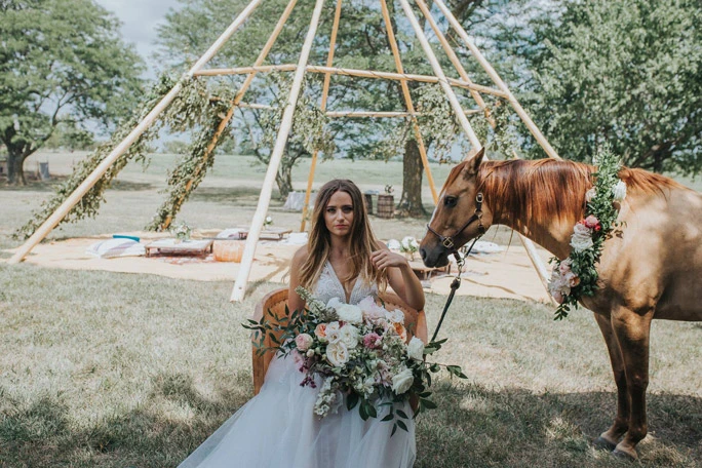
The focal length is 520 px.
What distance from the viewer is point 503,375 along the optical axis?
4617 millimetres

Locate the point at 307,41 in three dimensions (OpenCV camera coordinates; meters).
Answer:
(-0.62, -2.71, 7.27)

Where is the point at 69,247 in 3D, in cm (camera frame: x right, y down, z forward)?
(-560, 28, 1025)

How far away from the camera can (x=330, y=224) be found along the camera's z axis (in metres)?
2.90

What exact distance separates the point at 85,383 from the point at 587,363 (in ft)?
14.6

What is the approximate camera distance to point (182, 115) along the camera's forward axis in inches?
344

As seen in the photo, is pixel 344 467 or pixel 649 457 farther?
pixel 649 457

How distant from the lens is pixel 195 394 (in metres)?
3.91

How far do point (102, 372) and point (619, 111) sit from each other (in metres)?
15.3

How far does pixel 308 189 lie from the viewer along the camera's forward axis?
11312 mm

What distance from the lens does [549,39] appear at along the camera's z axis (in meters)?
18.0

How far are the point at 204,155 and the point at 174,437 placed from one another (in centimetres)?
789

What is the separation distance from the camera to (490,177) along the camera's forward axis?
320 cm

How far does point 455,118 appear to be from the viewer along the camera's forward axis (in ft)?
27.1

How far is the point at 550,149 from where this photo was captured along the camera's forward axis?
710cm

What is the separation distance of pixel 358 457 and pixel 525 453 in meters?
1.51

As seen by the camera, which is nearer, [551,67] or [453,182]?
[453,182]

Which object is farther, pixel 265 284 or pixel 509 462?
pixel 265 284

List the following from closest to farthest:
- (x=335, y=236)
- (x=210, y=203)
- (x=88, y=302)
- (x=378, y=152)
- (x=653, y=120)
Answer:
(x=335, y=236) < (x=88, y=302) < (x=378, y=152) < (x=653, y=120) < (x=210, y=203)

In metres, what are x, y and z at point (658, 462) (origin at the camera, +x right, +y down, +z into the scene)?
(1.98, 1.47, 3.33)

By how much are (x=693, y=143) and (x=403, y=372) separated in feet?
57.4

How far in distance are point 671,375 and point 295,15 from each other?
19059 millimetres

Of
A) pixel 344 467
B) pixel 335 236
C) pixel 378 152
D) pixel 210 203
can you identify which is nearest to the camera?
pixel 344 467
